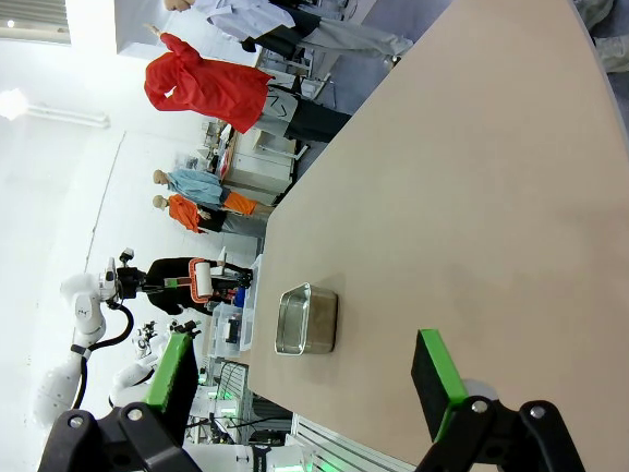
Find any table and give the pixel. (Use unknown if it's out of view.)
(486, 186)

